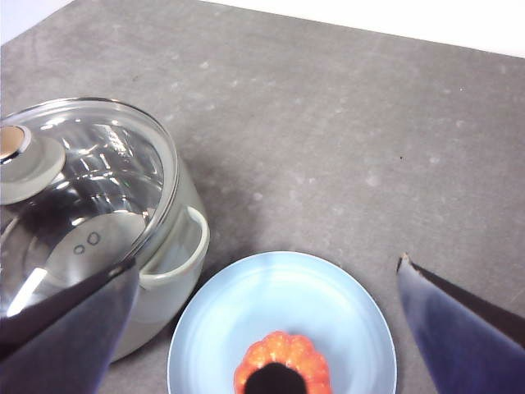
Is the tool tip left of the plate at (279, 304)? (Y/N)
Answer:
Y
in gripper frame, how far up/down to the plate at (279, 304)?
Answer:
down: 16.7 centimeters
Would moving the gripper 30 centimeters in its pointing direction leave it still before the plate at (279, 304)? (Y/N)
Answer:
N
